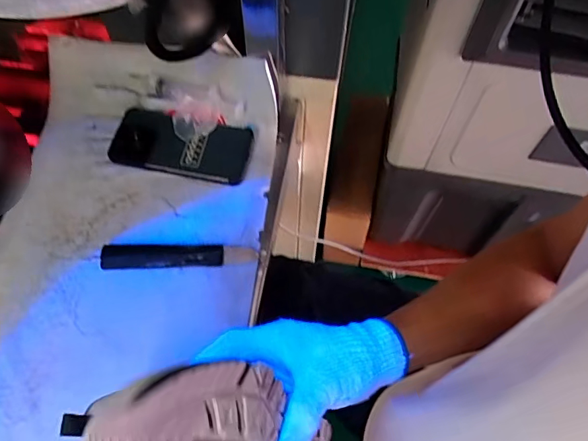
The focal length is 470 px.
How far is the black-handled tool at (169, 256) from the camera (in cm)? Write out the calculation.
Opposite edges: (99, 256), (258, 256)
Real span across the line of sight: about 17.5 cm
Apparent span = 258 - 99 = 159 px
Distance = focal length * real span / apparent span = 470 * 17.5 / 159 = 51.7 cm
